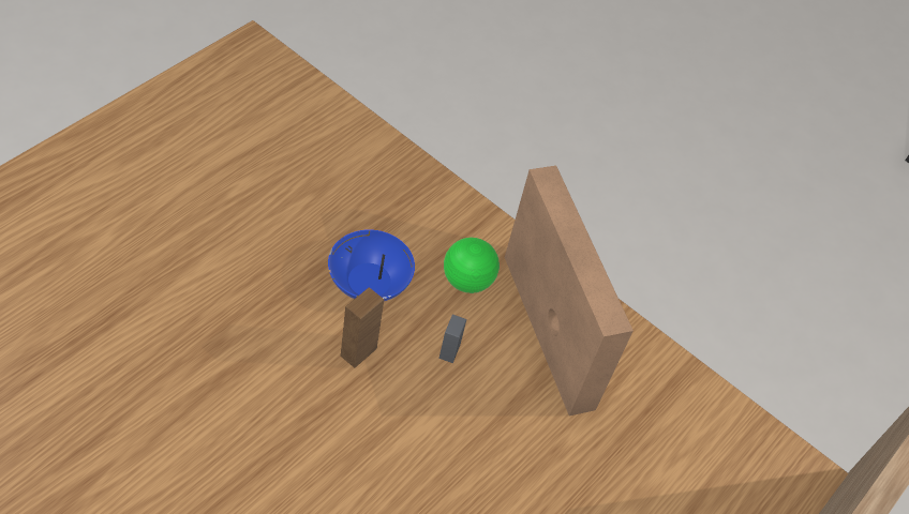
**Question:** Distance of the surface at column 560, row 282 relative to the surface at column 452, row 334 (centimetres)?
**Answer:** 12 centimeters

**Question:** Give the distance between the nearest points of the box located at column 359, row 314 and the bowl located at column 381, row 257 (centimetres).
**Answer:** 3 centimeters

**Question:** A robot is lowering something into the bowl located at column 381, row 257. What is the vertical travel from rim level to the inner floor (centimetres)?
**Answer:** 3 centimeters

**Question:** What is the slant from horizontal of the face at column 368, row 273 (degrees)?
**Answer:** 0 deg

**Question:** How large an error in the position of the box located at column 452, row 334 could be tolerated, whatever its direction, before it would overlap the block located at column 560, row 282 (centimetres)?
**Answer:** 9 centimeters

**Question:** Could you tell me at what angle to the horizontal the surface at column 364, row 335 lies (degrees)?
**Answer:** 90 deg

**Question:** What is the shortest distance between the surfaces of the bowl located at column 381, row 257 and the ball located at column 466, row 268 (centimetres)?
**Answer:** 3 centimeters

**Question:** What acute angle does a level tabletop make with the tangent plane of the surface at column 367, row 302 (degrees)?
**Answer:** 0 deg

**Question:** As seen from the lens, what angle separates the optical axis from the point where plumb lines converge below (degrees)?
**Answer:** 38 deg

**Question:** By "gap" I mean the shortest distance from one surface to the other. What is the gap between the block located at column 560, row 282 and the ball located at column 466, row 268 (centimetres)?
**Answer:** 2 centimeters

